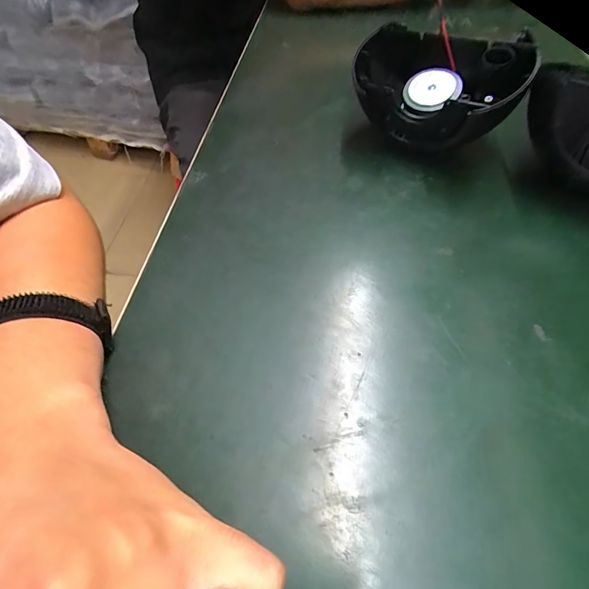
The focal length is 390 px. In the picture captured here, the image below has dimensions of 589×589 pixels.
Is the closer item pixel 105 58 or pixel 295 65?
pixel 295 65

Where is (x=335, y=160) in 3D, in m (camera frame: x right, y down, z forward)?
(0.038, -0.123, 0.355)

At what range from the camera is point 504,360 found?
223 millimetres

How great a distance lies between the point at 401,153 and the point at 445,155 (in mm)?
36

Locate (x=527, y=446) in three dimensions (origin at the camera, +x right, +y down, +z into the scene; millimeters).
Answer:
(116, 76, 193)

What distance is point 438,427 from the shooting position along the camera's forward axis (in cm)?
20.1

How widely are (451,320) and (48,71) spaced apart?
174.0 cm

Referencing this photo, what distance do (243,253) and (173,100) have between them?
0.68 m

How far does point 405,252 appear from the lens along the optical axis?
278 millimetres

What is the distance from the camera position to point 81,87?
4.611 feet

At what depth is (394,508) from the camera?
17.9cm

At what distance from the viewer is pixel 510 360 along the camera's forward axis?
223mm

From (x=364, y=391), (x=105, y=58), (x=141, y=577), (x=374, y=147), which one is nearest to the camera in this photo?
(x=141, y=577)

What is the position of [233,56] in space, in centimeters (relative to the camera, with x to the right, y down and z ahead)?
(-11.3, -44.0, 71.8)

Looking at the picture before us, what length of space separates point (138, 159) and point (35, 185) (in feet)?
4.97

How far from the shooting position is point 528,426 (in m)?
0.20

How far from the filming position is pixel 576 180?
0.29m

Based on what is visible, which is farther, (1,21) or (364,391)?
(1,21)

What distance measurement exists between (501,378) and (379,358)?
0.222ft

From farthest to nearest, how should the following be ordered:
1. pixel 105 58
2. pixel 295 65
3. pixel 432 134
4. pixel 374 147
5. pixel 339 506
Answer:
pixel 105 58 → pixel 295 65 → pixel 374 147 → pixel 432 134 → pixel 339 506

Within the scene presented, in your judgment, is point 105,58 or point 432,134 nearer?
point 432,134

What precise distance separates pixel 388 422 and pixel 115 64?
1.51 metres

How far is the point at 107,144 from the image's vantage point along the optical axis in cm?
158.7
